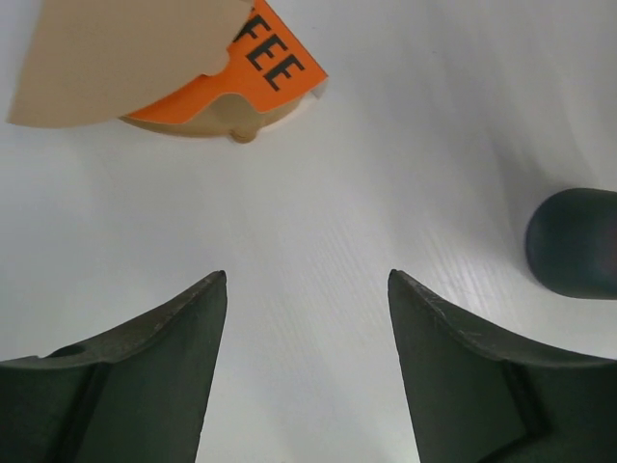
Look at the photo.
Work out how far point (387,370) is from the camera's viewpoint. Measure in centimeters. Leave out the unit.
30.3
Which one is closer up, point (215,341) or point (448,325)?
point (448,325)
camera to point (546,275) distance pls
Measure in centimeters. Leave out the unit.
30.0
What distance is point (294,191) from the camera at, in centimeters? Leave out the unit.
28.7
